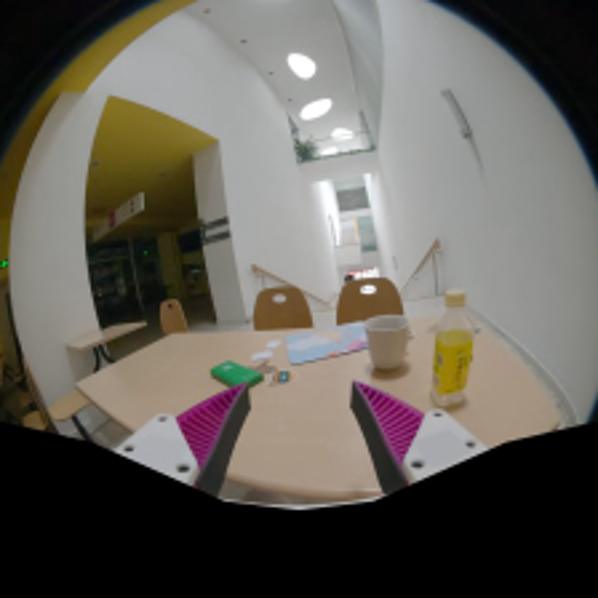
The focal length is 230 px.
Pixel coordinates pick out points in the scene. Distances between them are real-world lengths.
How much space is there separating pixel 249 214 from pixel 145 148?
223.7 centimetres

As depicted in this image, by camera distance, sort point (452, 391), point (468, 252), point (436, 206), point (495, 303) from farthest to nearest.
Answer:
point (436, 206)
point (468, 252)
point (495, 303)
point (452, 391)

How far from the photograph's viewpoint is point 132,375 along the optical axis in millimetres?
538

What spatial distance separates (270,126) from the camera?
4427 millimetres

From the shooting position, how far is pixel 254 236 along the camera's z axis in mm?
3967

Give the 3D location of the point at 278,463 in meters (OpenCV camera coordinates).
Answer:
(-0.026, 0.212, 0.244)

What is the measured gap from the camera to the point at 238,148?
11.420 ft

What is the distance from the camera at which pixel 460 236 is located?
8.215 feet

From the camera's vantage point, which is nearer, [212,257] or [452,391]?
[452,391]

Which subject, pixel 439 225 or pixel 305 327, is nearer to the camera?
pixel 305 327

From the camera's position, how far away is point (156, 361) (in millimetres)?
638

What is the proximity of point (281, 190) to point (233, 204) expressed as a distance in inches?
69.66

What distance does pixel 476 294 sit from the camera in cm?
236.8

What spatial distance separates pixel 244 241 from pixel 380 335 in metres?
3.62

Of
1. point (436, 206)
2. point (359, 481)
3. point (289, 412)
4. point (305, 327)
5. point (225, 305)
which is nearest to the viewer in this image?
point (359, 481)

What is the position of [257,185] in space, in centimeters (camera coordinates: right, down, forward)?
(-79.0, -213.2, 402.8)

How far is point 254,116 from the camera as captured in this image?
3.84 metres

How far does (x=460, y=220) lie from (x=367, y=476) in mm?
3217

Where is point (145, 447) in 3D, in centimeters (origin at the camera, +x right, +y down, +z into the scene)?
(-6.2, 6.0, 6.2)

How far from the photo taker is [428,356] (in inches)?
17.28

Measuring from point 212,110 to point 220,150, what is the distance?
0.84 meters

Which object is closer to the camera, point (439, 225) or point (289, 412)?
point (289, 412)

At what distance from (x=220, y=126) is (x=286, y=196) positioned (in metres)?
2.40
